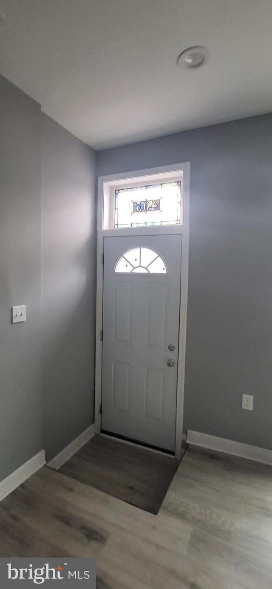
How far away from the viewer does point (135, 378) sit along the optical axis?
2422 millimetres

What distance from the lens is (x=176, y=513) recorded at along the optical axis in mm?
1476

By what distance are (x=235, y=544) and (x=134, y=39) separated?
257 cm

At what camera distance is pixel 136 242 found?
2.34 meters

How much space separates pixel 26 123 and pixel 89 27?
0.68 m

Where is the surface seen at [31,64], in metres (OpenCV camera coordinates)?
(-0.58, -1.27, 1.43)

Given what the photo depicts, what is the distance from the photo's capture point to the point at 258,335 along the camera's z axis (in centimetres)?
194

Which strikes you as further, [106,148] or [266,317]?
[106,148]

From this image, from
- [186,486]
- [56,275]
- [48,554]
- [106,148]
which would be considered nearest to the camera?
[48,554]

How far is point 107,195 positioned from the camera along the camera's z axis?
252cm

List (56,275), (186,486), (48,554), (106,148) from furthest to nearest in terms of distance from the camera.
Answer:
1. (106,148)
2. (56,275)
3. (186,486)
4. (48,554)

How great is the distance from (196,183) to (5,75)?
1423 mm

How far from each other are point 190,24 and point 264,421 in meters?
2.42

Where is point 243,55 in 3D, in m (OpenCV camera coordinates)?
(0.56, -1.25, 1.36)

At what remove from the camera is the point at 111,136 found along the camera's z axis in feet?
7.23

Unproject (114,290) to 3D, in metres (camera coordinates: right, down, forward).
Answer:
(-0.20, -0.04, 2.46)

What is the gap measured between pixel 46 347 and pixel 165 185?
1682mm

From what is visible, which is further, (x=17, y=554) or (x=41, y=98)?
(x=41, y=98)

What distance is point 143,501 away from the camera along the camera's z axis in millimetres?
1828

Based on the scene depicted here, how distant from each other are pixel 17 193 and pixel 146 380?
1818mm

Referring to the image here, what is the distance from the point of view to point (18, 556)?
124 cm

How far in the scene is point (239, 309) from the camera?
199 centimetres

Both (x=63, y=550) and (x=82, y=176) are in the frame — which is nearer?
(x=63, y=550)
